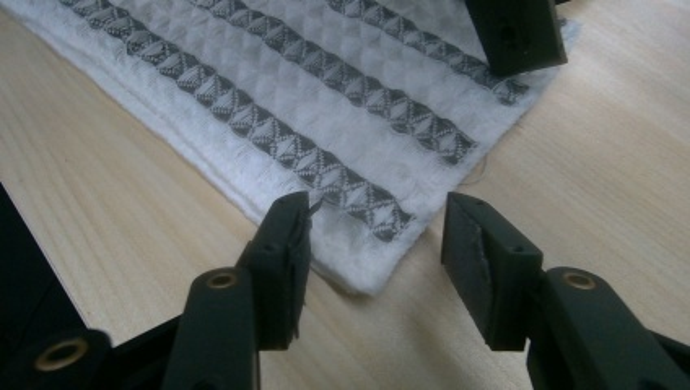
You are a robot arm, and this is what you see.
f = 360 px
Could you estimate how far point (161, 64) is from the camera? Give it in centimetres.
14.4 cm
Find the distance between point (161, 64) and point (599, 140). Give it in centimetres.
17.5 cm
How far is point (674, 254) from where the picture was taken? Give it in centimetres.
11.5 cm
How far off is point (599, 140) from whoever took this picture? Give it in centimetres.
13.2 cm
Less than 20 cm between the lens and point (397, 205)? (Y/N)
Y
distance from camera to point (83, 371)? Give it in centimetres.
4.7 cm
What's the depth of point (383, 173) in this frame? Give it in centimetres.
12.4 cm
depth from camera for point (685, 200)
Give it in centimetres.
12.2 cm
